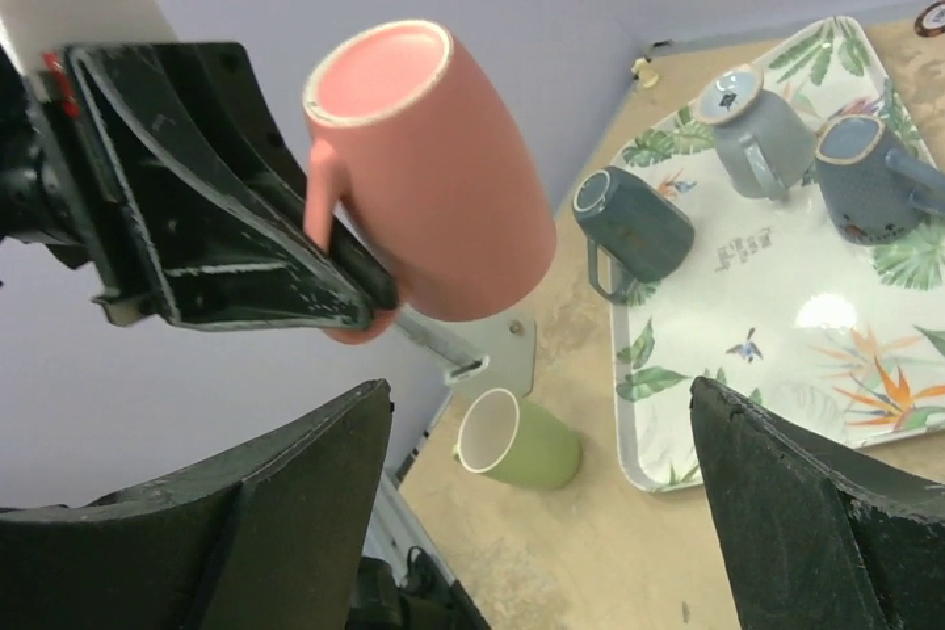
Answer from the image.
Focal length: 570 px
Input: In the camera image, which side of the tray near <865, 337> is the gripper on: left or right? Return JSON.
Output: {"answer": "left"}
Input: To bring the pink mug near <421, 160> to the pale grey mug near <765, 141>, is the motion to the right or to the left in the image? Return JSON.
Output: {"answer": "right"}
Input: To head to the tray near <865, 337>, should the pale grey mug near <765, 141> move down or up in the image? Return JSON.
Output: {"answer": "down"}
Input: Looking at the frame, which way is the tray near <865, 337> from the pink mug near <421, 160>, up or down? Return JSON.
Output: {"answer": "down"}
